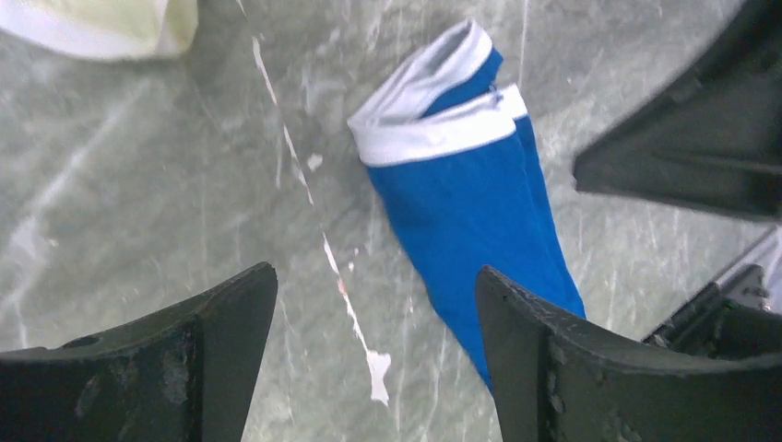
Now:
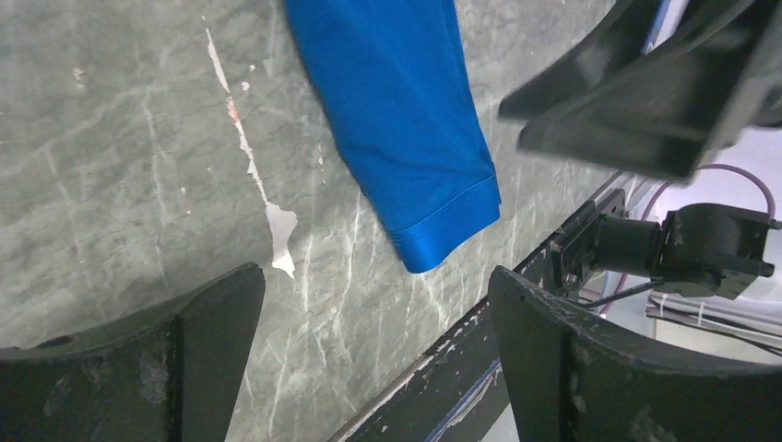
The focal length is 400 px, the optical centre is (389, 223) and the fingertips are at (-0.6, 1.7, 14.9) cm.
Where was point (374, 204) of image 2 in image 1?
[457, 334]
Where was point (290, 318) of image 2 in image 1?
[385, 437]
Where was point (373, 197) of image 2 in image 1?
[455, 328]
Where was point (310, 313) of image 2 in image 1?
[401, 432]
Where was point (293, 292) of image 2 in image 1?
[387, 416]
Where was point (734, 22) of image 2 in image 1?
out of view
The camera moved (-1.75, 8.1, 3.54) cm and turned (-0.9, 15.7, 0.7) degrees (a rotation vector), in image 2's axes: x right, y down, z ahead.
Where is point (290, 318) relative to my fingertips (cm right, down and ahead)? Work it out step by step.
Match in image 1: (385, 437)
Lens distortion: small
Corrected for the turn = (385, 437) rotated by (0.9, -15.7, -0.7) degrees = (275, 438)
Shift in y = 438 - 318 = 120 px
Pixels from centre = 438 - 223 = 215 px
Depth = (focal length * move down - pixels from centre * move ahead) / shift = (400 * 8.1 - 215 * 3.54) / 120 = (3240 - 761.1) / 120 = 2478.9 / 120 = 20.7 cm
Right of the camera = (x - centre x) * depth / focal length = (290 - 389) * 20.7 / 400 = -5.1 cm
Down from the camera = (y - centre y) * depth / focal length = (318 - 223) * 20.7 / 400 = 4.9 cm
From the fingertips = (right, down, depth) - fingertips = (-5.1, 4.9, 20.7) - (-0.6, 1.7, 14.9) = (-4.5, 3.2, 5.8) cm
Between the fingers? no
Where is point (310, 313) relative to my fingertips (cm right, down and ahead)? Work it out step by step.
Match in image 1: (401, 432)
Lens distortion: small
Corrected for the turn = (401, 432) rotated by (0.9, -15.7, -0.7) degrees = (292, 430)
Shift in y = 430 - 313 = 117 px
Pixels from centre = 430 - 223 = 207 px
Depth = (focal length * move down - pixels from centre * move ahead) / shift = (400 * 8.1 - 207 * 3.54) / 117 = (3240 - 732.78) / 117 = 2507.22 / 117 = 21.4 cm
Right of the camera = (x - centre x) * depth / focal length = (310 - 389) * 21.4 / 400 = -4.2 cm
Down from the camera = (y - centre y) * depth / focal length = (313 - 223) * 21.4 / 400 = 4.8 cm
From the fingertips = (right, down, depth) - fingertips = (-4.2, 4.8, 21.4) - (-0.6, 1.7, 14.9) = (-3.6, 3.1, 6.5) cm
Between the fingers? no
